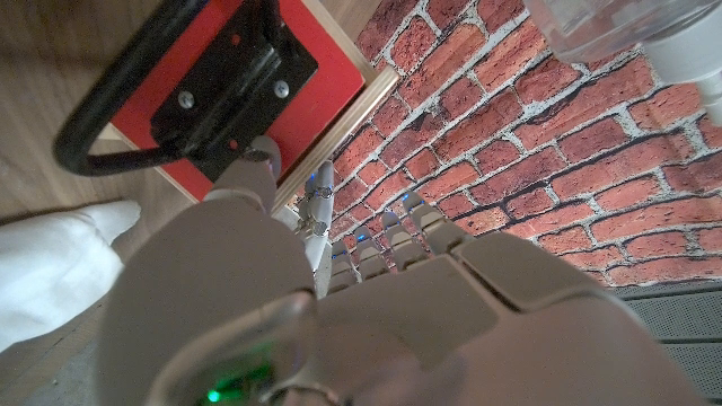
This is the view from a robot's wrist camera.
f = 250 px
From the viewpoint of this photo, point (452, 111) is 20.9 in away.
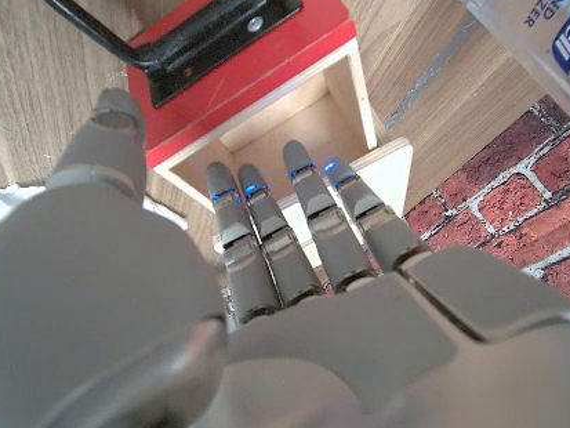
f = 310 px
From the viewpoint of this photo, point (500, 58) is 13.4 in away.
